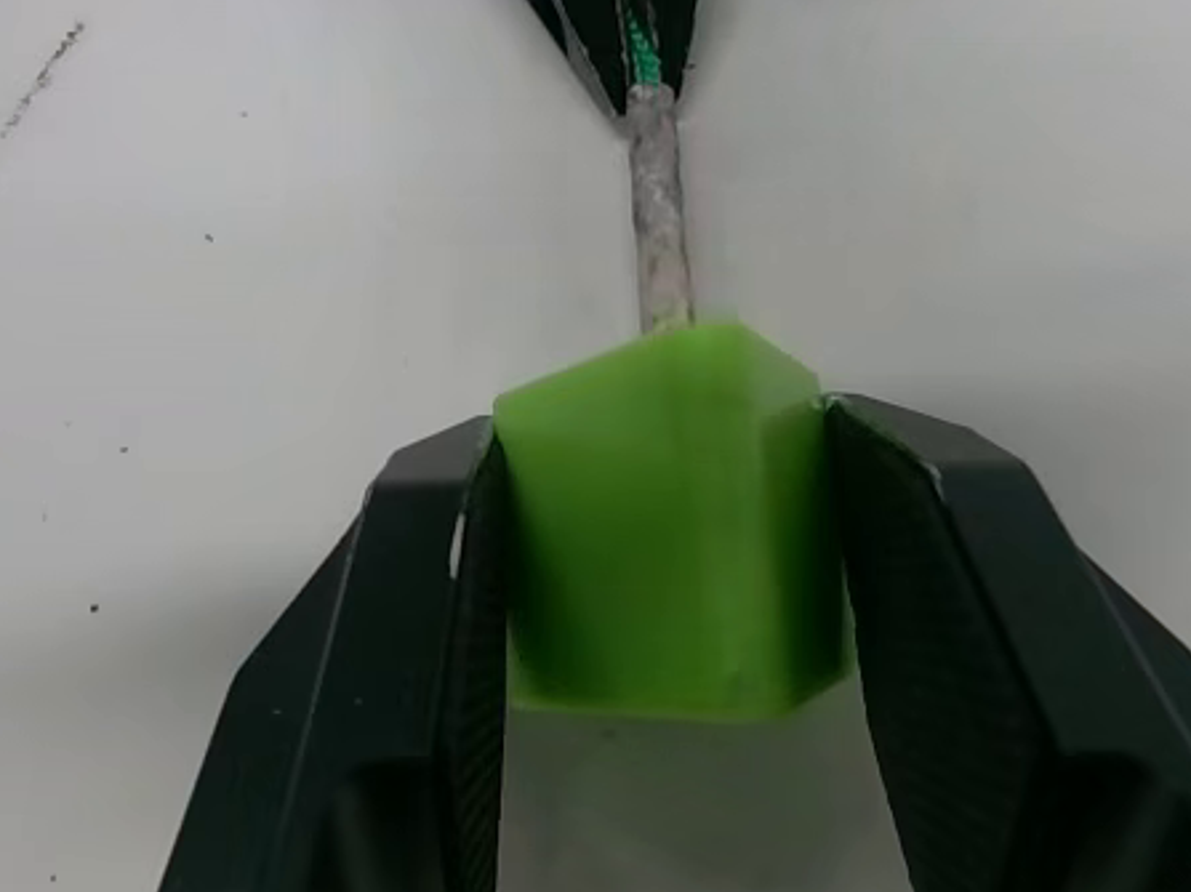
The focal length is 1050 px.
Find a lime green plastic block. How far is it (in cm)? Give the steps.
Location: (672, 517)
Endpoints: (659, 334), (685, 719)
Apparent span = sqrt((685 - 659)**2 + (719 - 334)**2) = 386 px
Actual span ~ 2.9 cm
Distance from the camera = focal length * actual span / apparent span = 1050 * 2.9 / 386 = 7.9 cm
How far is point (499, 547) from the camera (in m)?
0.086
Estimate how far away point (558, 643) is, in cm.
8.6
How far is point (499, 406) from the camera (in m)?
0.092
